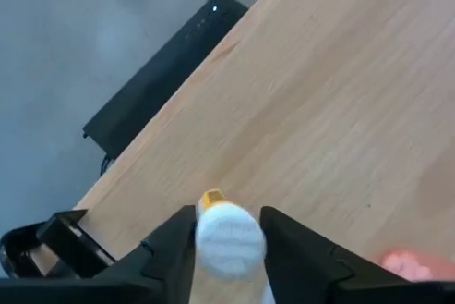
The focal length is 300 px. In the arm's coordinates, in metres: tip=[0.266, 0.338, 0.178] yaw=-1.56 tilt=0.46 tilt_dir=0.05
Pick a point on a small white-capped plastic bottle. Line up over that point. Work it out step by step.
Small white-capped plastic bottle: at (229, 242)
Where the gripper would land: (233, 221)
Gap right in the picture ~ -0.003 m
Gap up in the picture ~ -0.005 m
Picture right, in the arm's axes = (cos(yaw), sin(yaw)) = (cos(-1.56), sin(-1.56)) = (0.011, -1.000)
Picture up, in the arm's axes = (-sin(yaw), cos(yaw)) = (1.000, 0.011)
Move = gap right * picture right + gap up * picture up = -0.003 * (0.011, -1.000) + (-0.005) * (1.000, 0.011) = (-0.005, 0.003) m
Goal = tip + move = (0.266, 0.338) + (-0.005, 0.003) = (0.261, 0.341) m
Length of the move = sqrt((-0.005)**2 + 0.003**2) = 0.006 m
Lined up before the move (within 0.02 m)? 0.006 < 0.02, so yes
